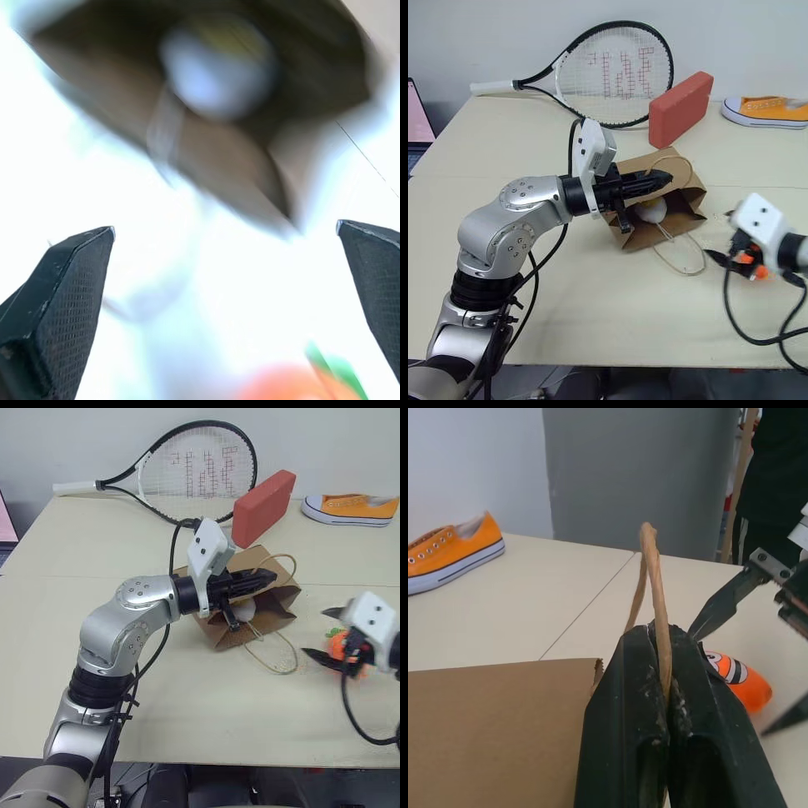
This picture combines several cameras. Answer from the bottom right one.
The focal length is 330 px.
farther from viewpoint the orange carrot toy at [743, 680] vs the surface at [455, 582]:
the surface at [455, 582]
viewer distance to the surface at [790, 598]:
0.177 m
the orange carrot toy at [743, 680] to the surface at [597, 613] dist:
0.234 m
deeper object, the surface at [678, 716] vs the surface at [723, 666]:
the surface at [723, 666]
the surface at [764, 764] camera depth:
0.055 m
